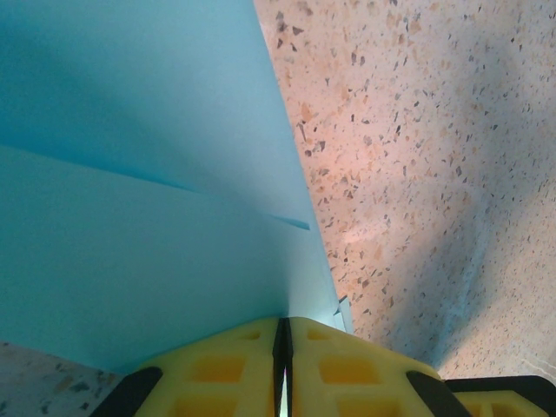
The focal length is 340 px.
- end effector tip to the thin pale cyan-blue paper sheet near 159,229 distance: 0.05 m
